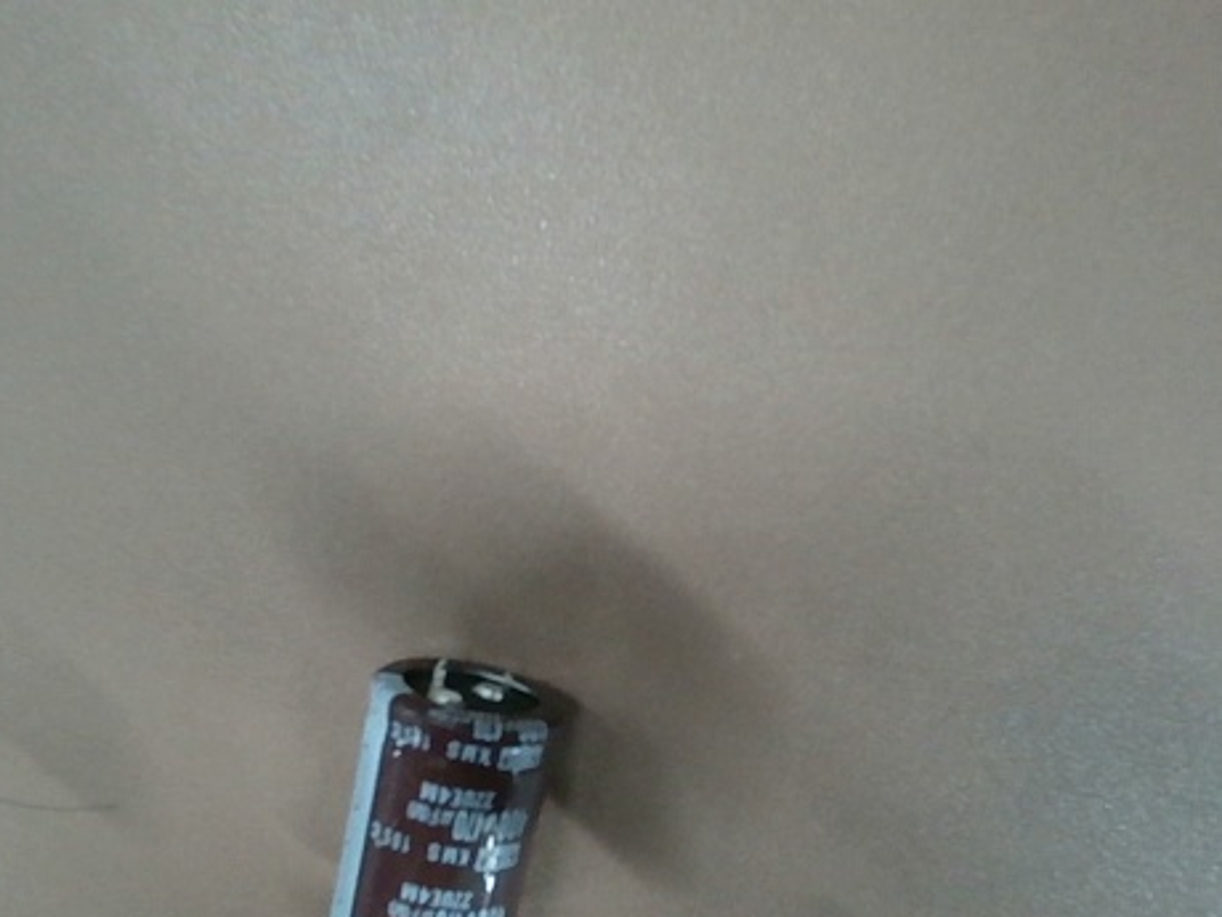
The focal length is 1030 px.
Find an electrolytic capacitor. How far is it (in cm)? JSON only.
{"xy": [460, 734], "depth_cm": 14.8}
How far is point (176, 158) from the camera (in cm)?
16.2
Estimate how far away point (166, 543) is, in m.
0.176
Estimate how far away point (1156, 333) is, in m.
0.151
